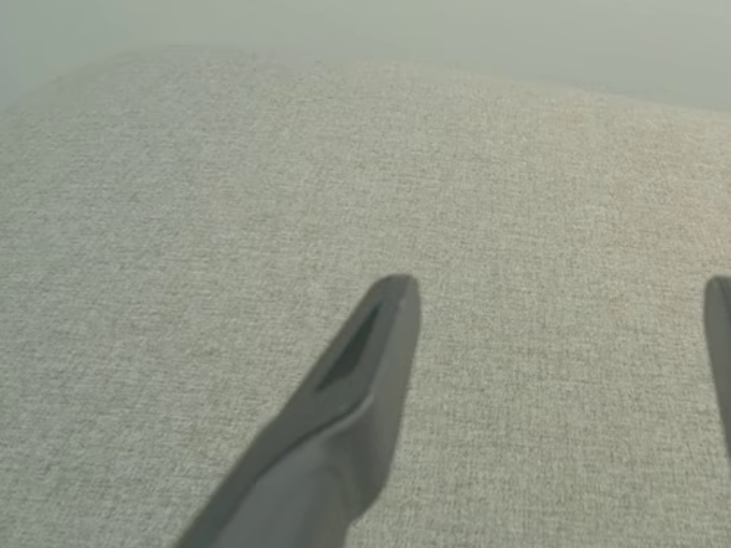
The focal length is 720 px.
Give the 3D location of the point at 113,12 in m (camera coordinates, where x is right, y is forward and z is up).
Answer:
(-0.253, 0.813, 0.275)

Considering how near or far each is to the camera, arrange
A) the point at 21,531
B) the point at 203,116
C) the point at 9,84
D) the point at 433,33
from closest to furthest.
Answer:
the point at 21,531 < the point at 203,116 < the point at 433,33 < the point at 9,84

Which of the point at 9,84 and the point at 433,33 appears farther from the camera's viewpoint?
the point at 9,84

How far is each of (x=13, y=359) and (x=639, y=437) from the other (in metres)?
0.206

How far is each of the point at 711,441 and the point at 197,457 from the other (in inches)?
6.33

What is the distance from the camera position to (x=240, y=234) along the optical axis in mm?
312

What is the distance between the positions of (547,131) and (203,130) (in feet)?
0.595

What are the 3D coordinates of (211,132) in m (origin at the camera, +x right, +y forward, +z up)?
(-0.073, 0.384, 0.072)

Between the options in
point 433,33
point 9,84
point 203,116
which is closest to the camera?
point 203,116

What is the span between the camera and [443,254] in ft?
0.970

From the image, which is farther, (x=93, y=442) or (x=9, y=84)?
(x=9, y=84)

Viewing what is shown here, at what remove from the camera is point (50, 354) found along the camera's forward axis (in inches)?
10.37

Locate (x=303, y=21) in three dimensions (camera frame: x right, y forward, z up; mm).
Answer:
(-59, 777, 267)

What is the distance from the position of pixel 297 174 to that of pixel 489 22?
47.0cm

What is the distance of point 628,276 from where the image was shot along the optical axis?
0.281m

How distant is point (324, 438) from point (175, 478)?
0.504 feet

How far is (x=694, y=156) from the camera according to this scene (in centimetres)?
37.2

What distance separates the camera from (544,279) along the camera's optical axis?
282 millimetres

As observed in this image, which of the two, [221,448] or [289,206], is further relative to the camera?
[289,206]

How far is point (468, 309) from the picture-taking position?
10.60 inches

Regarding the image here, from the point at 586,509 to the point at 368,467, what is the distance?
0.467 feet

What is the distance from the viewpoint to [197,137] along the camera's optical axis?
382mm

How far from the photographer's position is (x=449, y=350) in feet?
0.830
